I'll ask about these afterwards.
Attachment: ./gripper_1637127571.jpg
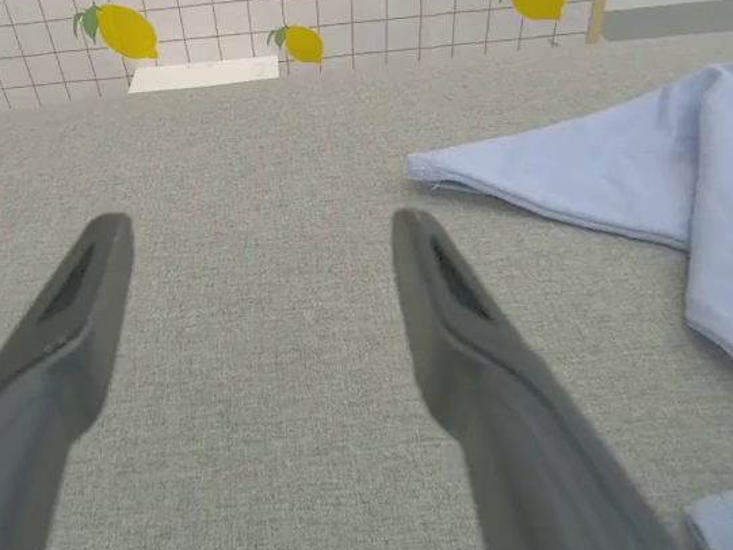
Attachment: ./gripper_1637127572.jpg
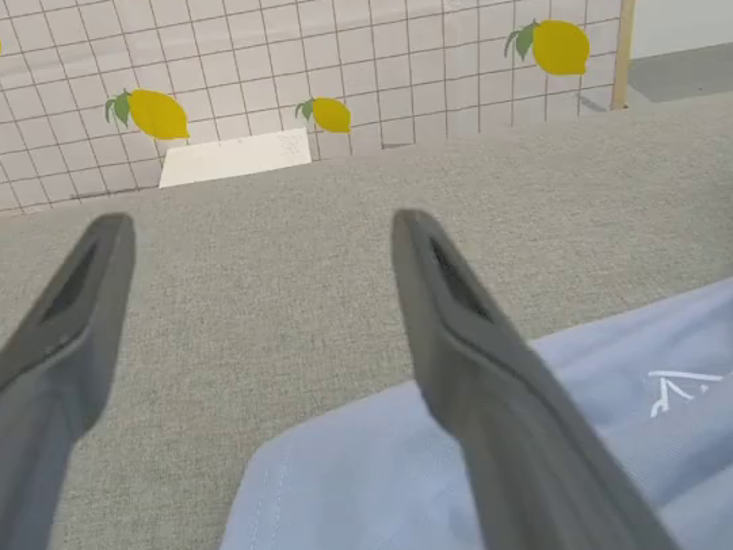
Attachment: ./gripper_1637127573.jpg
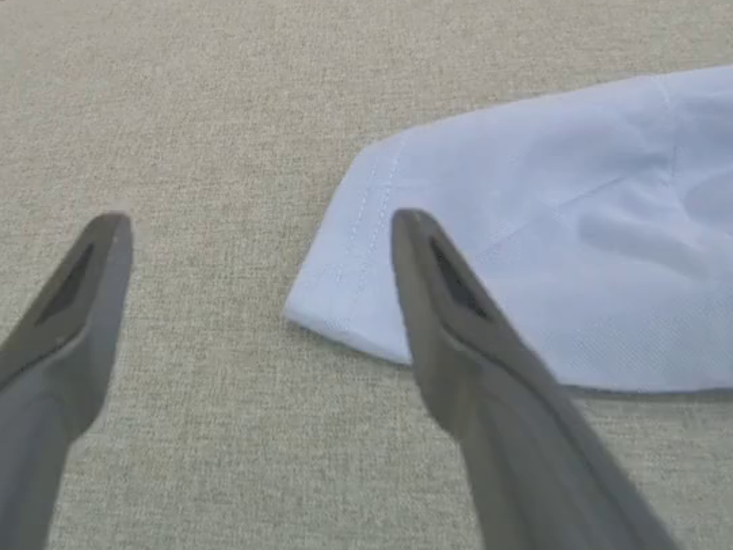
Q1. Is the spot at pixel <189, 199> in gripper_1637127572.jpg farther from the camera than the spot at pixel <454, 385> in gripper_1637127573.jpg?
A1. yep

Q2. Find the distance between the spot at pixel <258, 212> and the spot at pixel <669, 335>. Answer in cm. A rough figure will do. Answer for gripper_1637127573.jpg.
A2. roughly 14 centimetres

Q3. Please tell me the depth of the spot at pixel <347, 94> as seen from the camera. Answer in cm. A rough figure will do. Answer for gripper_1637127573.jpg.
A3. roughly 29 centimetres

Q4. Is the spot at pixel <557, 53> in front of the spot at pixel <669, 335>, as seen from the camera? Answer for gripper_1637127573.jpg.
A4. nope

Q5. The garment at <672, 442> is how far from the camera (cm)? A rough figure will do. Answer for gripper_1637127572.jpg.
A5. roughly 25 centimetres

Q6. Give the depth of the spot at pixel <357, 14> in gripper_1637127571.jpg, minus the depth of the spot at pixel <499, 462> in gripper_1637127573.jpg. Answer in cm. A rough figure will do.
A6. 85 centimetres

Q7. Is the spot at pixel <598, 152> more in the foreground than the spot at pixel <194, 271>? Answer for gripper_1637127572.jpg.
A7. nope

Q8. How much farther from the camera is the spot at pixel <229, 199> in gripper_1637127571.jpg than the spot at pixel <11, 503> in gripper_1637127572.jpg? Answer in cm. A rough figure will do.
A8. 28 centimetres

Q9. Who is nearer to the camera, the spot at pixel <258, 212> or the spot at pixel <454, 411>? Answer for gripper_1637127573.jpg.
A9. the spot at pixel <454, 411>

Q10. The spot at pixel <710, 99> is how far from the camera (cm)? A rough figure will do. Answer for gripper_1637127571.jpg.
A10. roughly 35 centimetres

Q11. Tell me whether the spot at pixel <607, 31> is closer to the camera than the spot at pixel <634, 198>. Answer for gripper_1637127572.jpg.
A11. nope

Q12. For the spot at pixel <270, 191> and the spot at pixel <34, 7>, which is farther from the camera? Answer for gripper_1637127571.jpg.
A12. the spot at pixel <34, 7>

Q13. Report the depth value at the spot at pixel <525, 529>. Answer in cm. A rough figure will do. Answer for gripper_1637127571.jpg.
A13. roughly 7 centimetres

